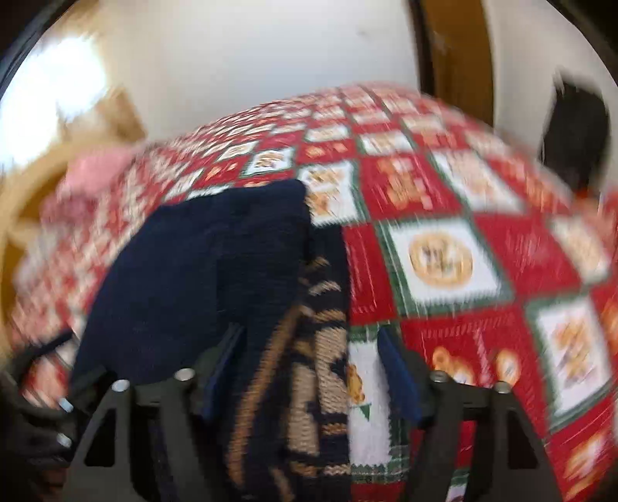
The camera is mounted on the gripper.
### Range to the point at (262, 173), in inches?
Maybe 13.4 in.

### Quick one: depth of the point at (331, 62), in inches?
Roughly 55.6 in.

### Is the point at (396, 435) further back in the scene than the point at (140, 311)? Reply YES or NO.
NO

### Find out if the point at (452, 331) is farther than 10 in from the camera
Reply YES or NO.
NO

